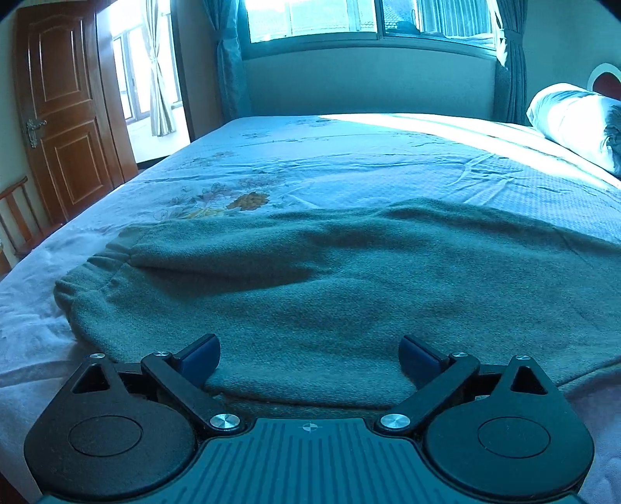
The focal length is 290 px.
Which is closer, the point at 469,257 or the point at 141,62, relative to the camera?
the point at 469,257

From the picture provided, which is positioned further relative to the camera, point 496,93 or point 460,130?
point 496,93

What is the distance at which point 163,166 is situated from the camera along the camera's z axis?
59.8cm

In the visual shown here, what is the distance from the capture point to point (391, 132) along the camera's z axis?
66.0cm

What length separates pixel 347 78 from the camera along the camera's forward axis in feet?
4.425

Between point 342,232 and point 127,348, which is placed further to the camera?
point 342,232

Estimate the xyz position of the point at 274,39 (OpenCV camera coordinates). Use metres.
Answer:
(-0.206, -1.335, 1.284)

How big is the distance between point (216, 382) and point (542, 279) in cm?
24.2

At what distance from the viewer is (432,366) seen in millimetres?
102

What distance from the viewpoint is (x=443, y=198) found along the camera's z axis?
32.5 centimetres

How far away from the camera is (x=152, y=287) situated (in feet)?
0.646

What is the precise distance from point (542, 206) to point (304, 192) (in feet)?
1.122

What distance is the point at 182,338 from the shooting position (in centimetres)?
16.7

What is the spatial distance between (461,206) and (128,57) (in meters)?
4.224

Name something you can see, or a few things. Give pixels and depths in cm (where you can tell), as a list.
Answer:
- pants [349,279]: 20.3 cm
- door [62,104]

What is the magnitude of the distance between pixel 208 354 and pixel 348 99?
64.63 inches

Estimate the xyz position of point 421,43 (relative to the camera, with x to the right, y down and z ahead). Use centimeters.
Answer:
(63.5, -129.9, 119.4)

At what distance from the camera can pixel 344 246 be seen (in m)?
0.236
